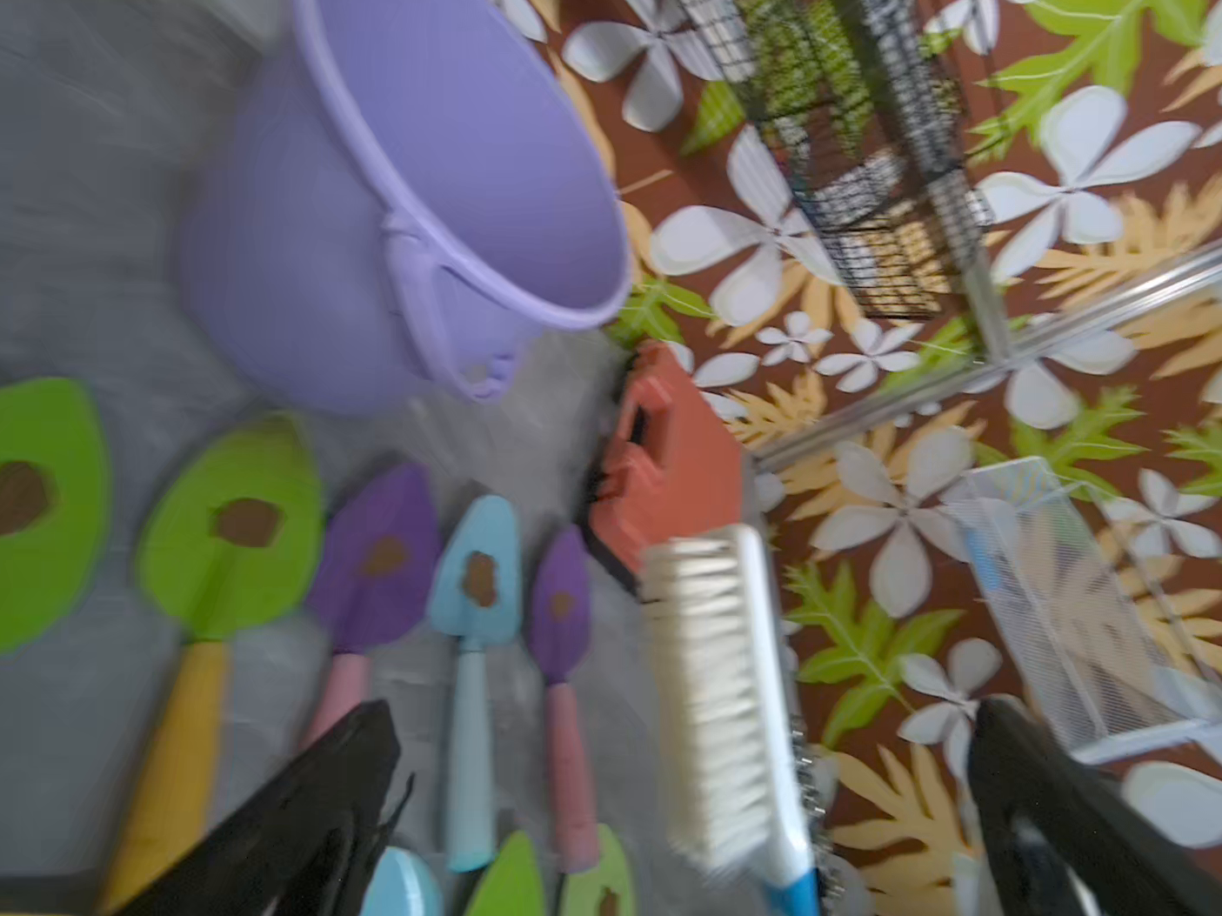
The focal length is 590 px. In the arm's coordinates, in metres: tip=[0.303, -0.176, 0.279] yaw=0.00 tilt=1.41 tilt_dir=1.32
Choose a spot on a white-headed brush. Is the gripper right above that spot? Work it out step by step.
White-headed brush: at (713, 686)
Going straight down, the gripper lands at: (21, 908)
Error right in the image ≈ 0.053 m
Error up in the image ≈ 0.031 m
Image right, in the arm's axes = (cos(yaw), sin(yaw)) = (cos(0.00), sin(0.00)) = (1.000, 0.000)
Image up, in the arm's axes = (-sin(yaw), cos(yaw)) = (0.000, 1.000)
Move = error right * image right + error up * image up = 0.053 * (1.000, 0.000) + 0.031 * (0.000, 1.000) = (0.053, 0.031) m
New position = tip + move = (0.303, -0.176) + (0.053, 0.031) = (0.356, -0.145) m
Distance to move = sqrt(0.053^2 + 0.031^2) = 0.061 m
Lined up (within 0.02 m)? 0.061 >= 0.02, so no
